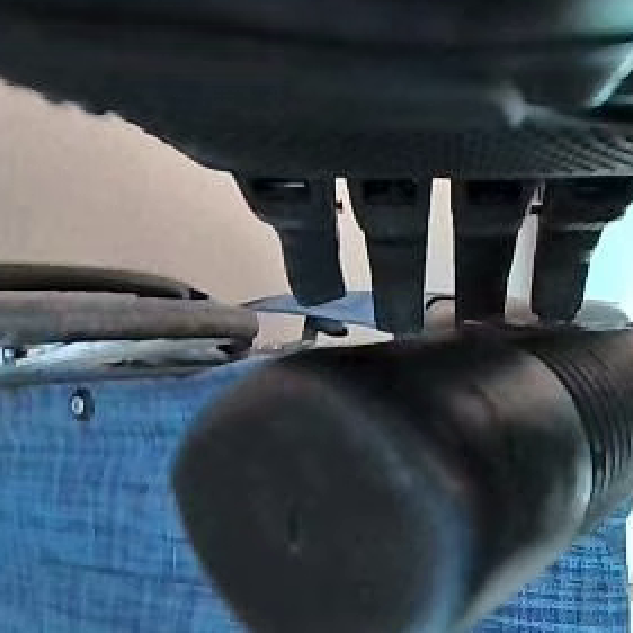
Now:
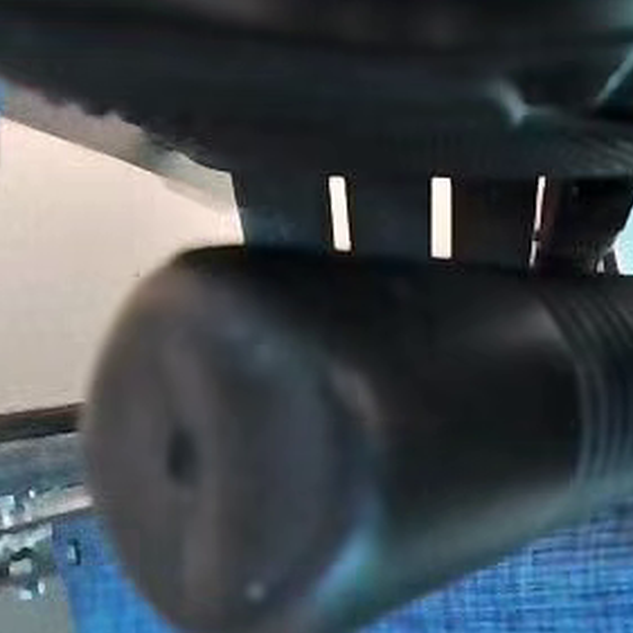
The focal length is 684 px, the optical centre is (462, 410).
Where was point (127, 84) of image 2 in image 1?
on the gripper
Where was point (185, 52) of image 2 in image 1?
on the gripper
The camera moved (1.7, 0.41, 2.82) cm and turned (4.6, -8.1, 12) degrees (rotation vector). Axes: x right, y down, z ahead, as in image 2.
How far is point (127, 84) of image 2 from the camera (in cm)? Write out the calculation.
Same point in image 1: it moves with the camera, so can't triangulate
Estimated depth ~ 5.5 cm
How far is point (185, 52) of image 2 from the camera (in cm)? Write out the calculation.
Same point in image 1: it moves with the camera, so can't triangulate
Estimated depth ~ 5.2 cm
